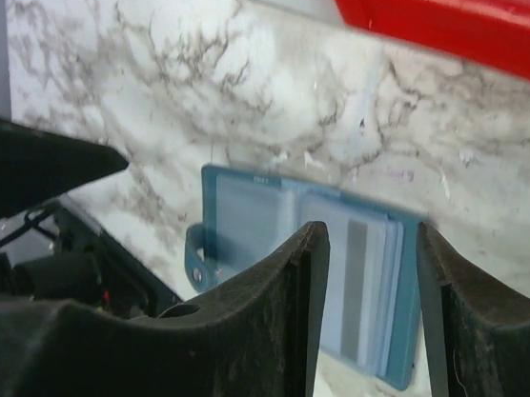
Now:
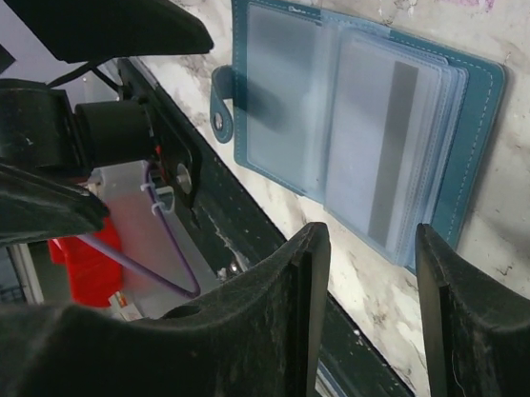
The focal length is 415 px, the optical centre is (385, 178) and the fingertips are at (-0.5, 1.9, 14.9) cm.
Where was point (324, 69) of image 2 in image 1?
[288, 226]
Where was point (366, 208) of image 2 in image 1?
[337, 329]
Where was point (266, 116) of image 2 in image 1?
[236, 263]
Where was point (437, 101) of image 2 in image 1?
[384, 248]
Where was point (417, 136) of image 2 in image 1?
[372, 273]
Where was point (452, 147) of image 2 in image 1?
[399, 280]
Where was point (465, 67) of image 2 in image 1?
[401, 220]
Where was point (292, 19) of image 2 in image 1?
[257, 187]
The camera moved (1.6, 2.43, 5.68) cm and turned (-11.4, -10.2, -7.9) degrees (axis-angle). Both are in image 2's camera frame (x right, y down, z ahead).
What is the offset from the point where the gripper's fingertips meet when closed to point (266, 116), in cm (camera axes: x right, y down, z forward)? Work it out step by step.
Match in image 1: (236, 263)
Lens distortion: small
Without the rotation = (236, 263) rotated by (11.4, 10.2, 7.9) degrees = (313, 162)
Shift in x = 313 - 266 = 47 px
Pixels from centre = 313 - 385 = -72 px
Depth = (focal length · move right - pixels from centre · move ahead) / shift = (415 · 1.6 - (-72) · 5.68) / 47 = (664 - (-408.96)) / 47 = 1072.96 / 47 = 22.8 cm
Right of the camera = (x - centre x) · depth / focal length = (266 - 385) · 22.8 / 415 = -6.5 cm
Down from the camera = (y - centre y) · depth / focal length = (116 - 178) · 22.8 / 415 = -3.4 cm
From the fingertips = (right, down, depth) - fingertips = (-6.5, -3.4, 22.8) - (-0.5, 1.9, 14.9) = (-6.0, -5.3, 7.9) cm
Between the fingers? no
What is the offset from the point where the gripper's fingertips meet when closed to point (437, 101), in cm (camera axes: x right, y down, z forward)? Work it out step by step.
Match in image 1: (384, 248)
Lens distortion: small
Without the rotation = (384, 248) rotated by (11.4, 10.2, 7.9) degrees = (454, 170)
Shift in y = 170 - 101 = 69 px
Pixels from centre = 170 - 178 = -8 px
Depth = (focal length · move down - pixels from centre · move ahead) / shift = (415 · 2.43 - (-8) · 5.68) / 69 = (1008.45 - (-45.44)) / 69 = 1053.89 / 69 = 15.3 cm
Right of the camera = (x - centre x) · depth / focal length = (437 - 385) · 15.3 / 415 = 1.9 cm
Down from the camera = (y - centre y) · depth / focal length = (101 - 178) · 15.3 / 415 = -2.8 cm
From the fingertips = (right, down, depth) - fingertips = (1.9, -2.8, 15.3) - (-0.5, 1.9, 14.9) = (2.4, -4.7, 0.4) cm
Between the fingers? no
